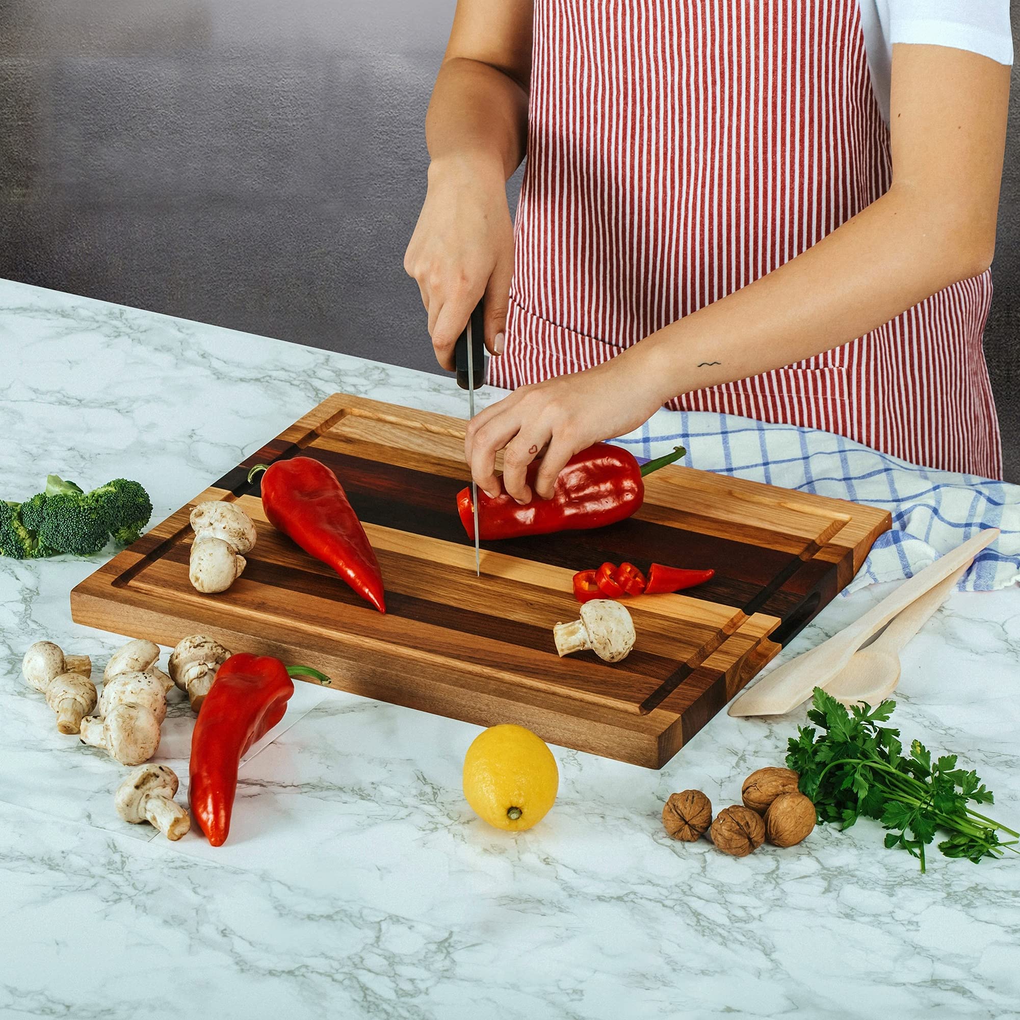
**Question:** More than 4 ft between the camera and the kitchen knife?
**Answer:** Yes

**Question:** Are the camera and the lemon separated by more than 2 ft?
**Answer:** Yes

**Question:** The red pepper at column 573, row 496 — depth? No need to be exact.
**Answer:** Approximately 5 ft.

**Question:** Which one is closer up, the wooden spatula at column 850, row 637 or the surface at column 820, row 456?
**Answer:** Looks like the wooden spatula at column 850, row 637.

**Question:** So how far is the lemon at column 510, row 777 from the surface at column 820, row 456? No need to be exact.
**Answer:** They're about 2 ft apart.

**Question:** Work out how far the wooden spatula at column 850, row 637 is from the kitchen knife at column 472, row 383. No need to be exact.
**Answer:** ~1 ft

**Question:** the depth at the surface at column 33, row 424? No need to be exact.
**Answer:** Close to 6 ft.

